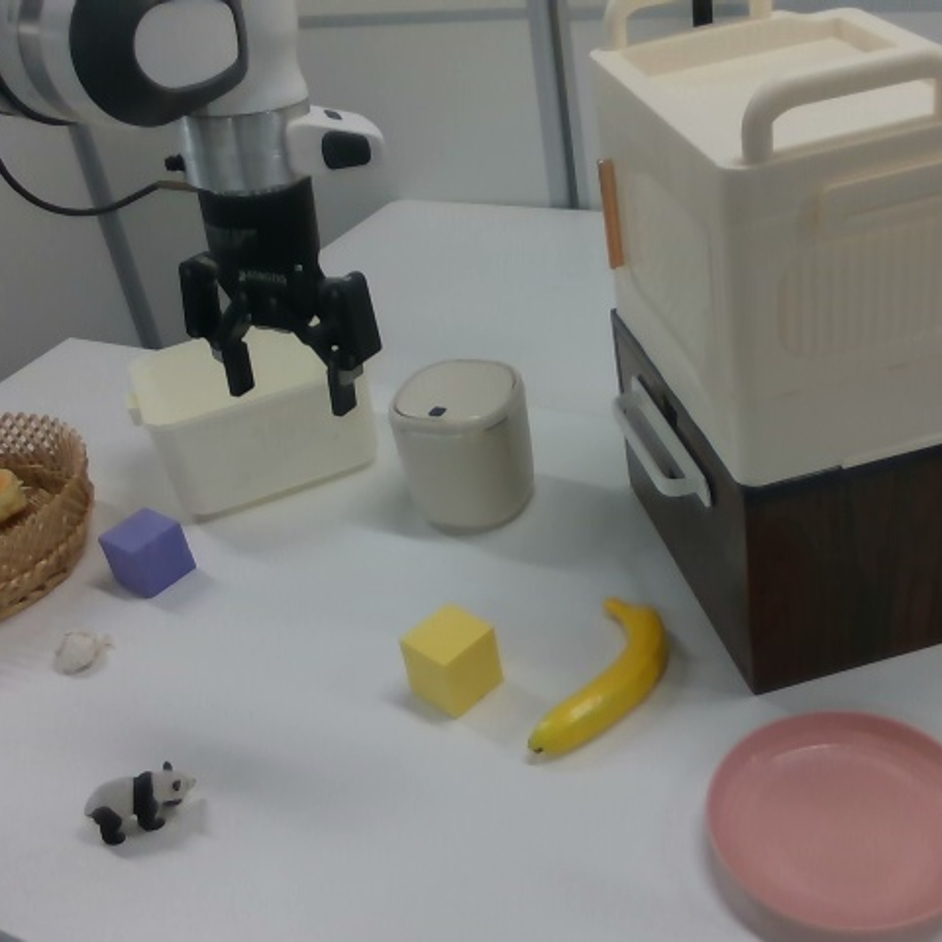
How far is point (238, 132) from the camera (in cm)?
73.9
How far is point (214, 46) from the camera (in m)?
0.68
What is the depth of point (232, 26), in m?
0.69
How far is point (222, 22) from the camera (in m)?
0.68
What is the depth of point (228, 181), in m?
0.75
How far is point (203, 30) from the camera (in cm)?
66.9
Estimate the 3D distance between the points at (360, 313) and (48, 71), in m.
0.24
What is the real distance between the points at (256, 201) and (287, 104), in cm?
6.6
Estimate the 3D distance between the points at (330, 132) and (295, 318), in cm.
12.8
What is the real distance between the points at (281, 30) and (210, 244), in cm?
14.8
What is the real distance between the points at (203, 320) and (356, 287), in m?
0.13
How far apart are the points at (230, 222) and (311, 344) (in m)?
0.10
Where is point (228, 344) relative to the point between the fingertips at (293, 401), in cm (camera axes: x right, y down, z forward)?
-4.5, -4.1, -1.2
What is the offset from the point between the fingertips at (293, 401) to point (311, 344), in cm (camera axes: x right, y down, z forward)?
2.4, -3.6, -5.5
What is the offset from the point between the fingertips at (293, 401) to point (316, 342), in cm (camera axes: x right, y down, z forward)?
2.8, -3.7, -5.5
